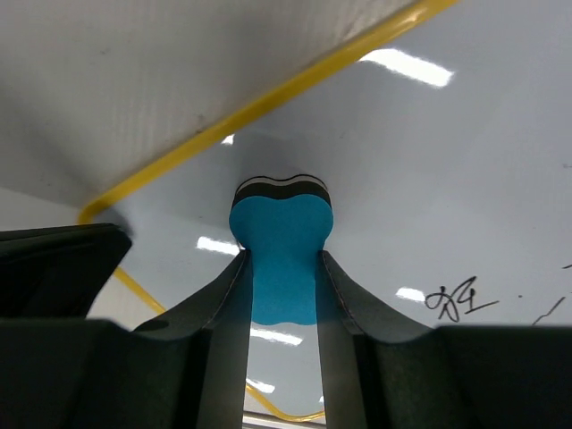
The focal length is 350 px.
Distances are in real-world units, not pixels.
The distance from pixel 82,311 to pixel 534,192 is 19.5 centimetres.
The distance from the camera to pixel 233,197 is 15.3 centimetres.
Pixel 82,311 appears at a camera distance of 13.7 centimetres.
The camera is separated from pixel 222,169 by 14.6 centimetres.
The vector from pixel 46,210 to pixel 222,169 has a length of 8.7 centimetres.
